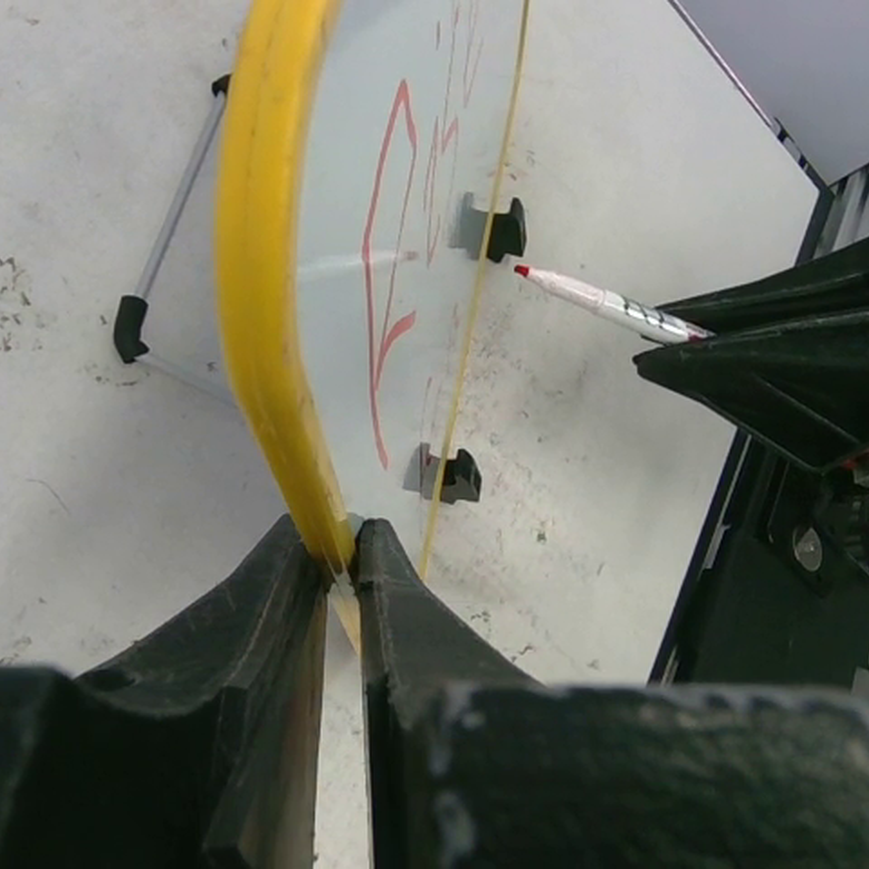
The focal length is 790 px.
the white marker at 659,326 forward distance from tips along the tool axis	0.13 m
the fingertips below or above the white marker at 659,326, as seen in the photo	below
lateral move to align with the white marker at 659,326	right by 0.11 m
